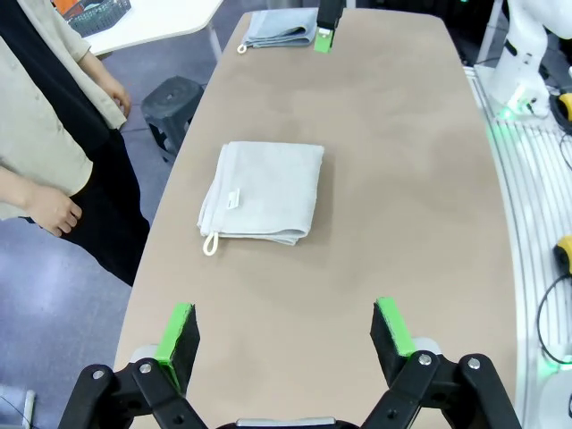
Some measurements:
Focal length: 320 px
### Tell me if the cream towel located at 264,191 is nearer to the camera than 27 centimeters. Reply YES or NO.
NO.

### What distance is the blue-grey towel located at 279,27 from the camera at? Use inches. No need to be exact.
Around 29 inches.

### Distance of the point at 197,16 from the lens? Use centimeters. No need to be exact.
Around 90 centimeters.

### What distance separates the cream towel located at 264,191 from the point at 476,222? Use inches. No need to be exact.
Around 14 inches.

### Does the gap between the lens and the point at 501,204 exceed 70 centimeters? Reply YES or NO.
NO.

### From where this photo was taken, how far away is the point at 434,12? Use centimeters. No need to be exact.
Around 175 centimeters.

